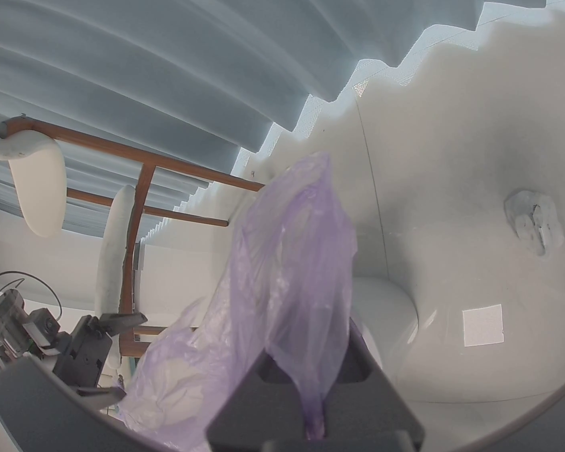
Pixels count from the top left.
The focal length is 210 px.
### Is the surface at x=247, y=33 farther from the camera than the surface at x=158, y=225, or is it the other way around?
For the surface at x=247, y=33 versus the surface at x=158, y=225, the deeper object is the surface at x=158, y=225.

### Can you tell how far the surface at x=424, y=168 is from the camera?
In this image, the depth of the surface at x=424, y=168 is roughly 34.3 centimeters.

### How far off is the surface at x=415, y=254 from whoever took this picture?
The surface at x=415, y=254 has a depth from the camera of 35.0 centimeters.

